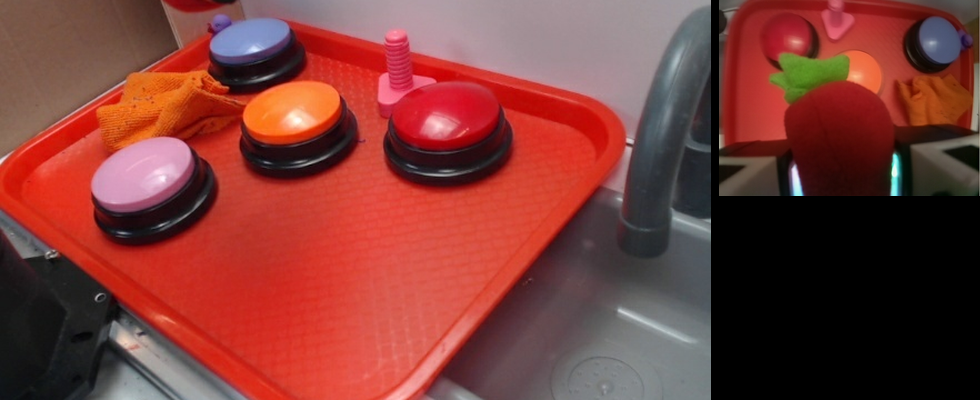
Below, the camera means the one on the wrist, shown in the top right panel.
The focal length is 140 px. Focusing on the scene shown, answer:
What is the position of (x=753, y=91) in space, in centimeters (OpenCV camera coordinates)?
(-14.8, -1.4, 21.6)

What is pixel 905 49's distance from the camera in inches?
8.50

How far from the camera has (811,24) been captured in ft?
0.651

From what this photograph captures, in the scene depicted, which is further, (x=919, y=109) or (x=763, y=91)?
(x=763, y=91)

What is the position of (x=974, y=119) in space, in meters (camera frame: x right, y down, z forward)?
(0.245, 0.037, 0.225)

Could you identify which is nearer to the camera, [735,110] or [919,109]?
[919,109]

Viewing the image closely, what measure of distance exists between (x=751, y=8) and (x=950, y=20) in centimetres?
33.1

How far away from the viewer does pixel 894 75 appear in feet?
0.712

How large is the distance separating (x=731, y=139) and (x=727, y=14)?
219mm

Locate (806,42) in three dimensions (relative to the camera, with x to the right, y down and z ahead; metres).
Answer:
(-0.050, -0.078, 0.181)

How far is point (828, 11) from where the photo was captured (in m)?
0.200

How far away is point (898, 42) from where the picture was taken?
216mm

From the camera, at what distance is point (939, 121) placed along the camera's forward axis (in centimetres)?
17.9

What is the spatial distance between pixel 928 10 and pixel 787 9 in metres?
0.233

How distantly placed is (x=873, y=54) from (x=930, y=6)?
126 mm

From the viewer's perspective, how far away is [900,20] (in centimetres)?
21.6

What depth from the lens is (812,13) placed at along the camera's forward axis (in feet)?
0.698

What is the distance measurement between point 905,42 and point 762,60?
0.234 meters

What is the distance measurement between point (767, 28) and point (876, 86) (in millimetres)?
170

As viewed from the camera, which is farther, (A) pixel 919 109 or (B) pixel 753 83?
(B) pixel 753 83

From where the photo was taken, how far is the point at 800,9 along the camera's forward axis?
0.211m
